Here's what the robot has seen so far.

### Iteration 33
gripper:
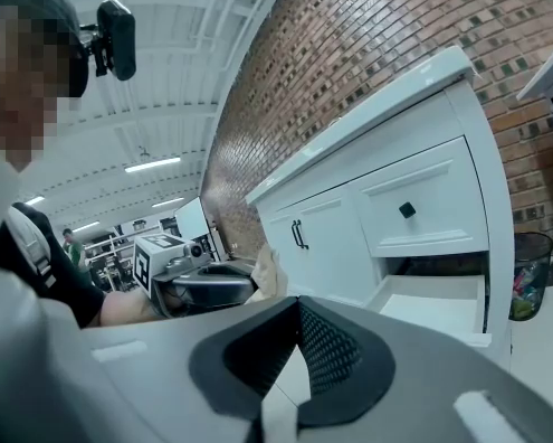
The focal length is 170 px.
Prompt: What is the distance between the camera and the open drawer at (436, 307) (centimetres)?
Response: approximately 27.4 centimeters

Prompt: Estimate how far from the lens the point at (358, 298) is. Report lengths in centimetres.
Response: approximately 50.8 centimeters


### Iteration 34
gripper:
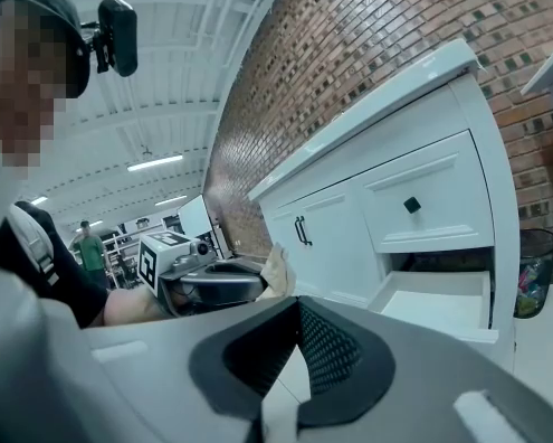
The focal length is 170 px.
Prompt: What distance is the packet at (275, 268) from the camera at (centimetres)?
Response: approximately 16.6 centimeters

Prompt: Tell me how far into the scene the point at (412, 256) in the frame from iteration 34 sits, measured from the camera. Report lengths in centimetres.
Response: approximately 47.9 centimeters

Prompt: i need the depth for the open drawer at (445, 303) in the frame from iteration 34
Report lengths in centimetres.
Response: approximately 25.9 centimeters

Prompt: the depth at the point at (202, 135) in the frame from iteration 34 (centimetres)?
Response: approximately 339.0 centimeters

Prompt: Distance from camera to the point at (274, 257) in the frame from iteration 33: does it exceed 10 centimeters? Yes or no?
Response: yes

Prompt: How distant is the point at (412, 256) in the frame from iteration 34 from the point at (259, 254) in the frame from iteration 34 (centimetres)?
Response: approximately 259.0 centimeters

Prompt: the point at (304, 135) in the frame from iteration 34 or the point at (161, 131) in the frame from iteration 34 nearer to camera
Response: the point at (304, 135) in the frame from iteration 34

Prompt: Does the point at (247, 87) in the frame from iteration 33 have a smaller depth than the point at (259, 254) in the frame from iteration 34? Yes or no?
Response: yes

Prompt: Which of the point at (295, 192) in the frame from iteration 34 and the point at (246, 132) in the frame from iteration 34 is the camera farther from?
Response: the point at (246, 132) in the frame from iteration 34

